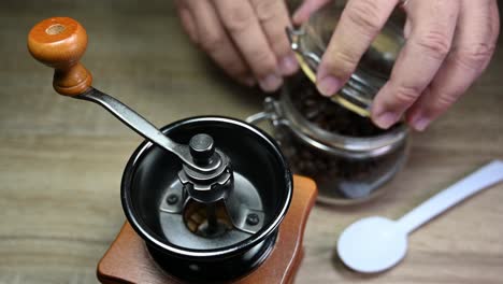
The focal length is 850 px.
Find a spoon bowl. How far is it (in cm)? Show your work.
Location: (372, 244)
Edges: (338, 251), (406, 239)
Size in pixels = sqrt((406 - 338)^2 + (251 - 239)^2) = 69 px
Real size ≈ 4.7 cm
Depth = focal length * real size / size in pixels = 850 * 4.7 / 69 = 57.9 cm
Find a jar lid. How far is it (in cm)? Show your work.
Location: (367, 67)
Edges: (287, 28), (387, 80)
Size in pixels = sqrt((387 - 287)^2 + (80 - 28)^2) = 113 px
Real size ≈ 7.6 cm
Depth = focal length * real size / size in pixels = 850 * 7.6 / 113 = 57.2 cm
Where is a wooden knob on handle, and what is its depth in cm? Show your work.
Location: (61, 53)
Edges: (47, 18), (78, 94)
Size in pixels = sqrt((78 - 47)^2 + (94 - 18)^2) = 82 px
Real size ≈ 4.2 cm
Depth = focal length * real size / size in pixels = 850 * 4.2 / 82 = 43.5 cm
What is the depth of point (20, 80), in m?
0.66
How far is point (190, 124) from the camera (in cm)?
50.0
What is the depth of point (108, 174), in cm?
60.8
